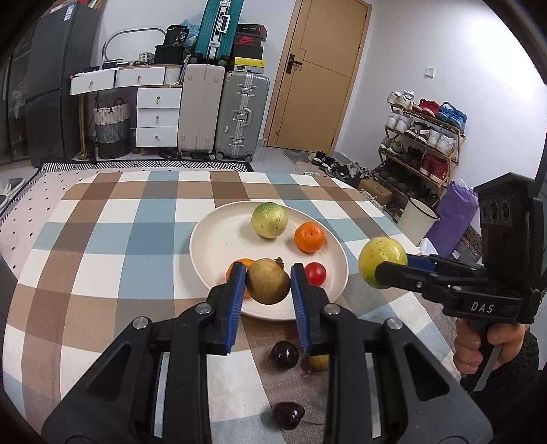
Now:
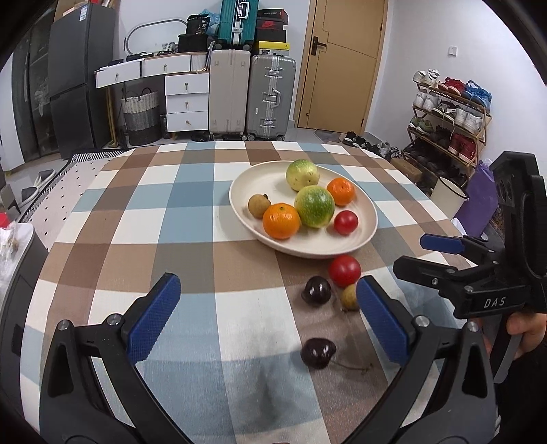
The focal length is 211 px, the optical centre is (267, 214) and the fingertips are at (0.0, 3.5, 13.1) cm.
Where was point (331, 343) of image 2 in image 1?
[300, 407]
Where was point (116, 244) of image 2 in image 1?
[76, 294]
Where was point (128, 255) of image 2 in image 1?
[89, 310]
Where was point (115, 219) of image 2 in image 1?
[74, 264]
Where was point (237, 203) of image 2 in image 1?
[197, 255]
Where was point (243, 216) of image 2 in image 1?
[204, 269]
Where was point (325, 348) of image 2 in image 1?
[294, 413]
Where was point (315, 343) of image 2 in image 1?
[284, 408]
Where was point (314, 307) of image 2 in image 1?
[281, 371]
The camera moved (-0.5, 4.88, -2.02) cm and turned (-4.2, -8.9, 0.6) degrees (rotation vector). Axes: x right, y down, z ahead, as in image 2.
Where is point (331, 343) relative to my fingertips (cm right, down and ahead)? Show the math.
In image 1: (300, 407)
Lens distortion: too large to triangulate
Depth by eye ≈ 14.9 cm
Right of the camera ≈ 5.5 cm
Down from the camera ≈ 11.1 cm
Offset = (right, down, depth) − fingertips = (5.5, 11.1, 14.9) − (0.0, 3.5, 13.1) = (5.5, 7.6, 1.8) cm
If I closed now, would that point be between the fingertips? no
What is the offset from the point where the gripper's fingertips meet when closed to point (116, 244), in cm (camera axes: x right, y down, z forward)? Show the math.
In image 1: (76, 294)
Lens distortion: too large to triangulate
Depth by eye ≈ 22.5 cm
Right of the camera ≈ -20.1 cm
Down from the camera ≈ 3.9 cm
Offset = (right, down, depth) − fingertips = (-20.1, 3.9, 22.5) − (0.0, 3.5, 13.1) = (-20.1, 0.4, 9.4) cm
If I closed now, would that point be between the fingertips? no
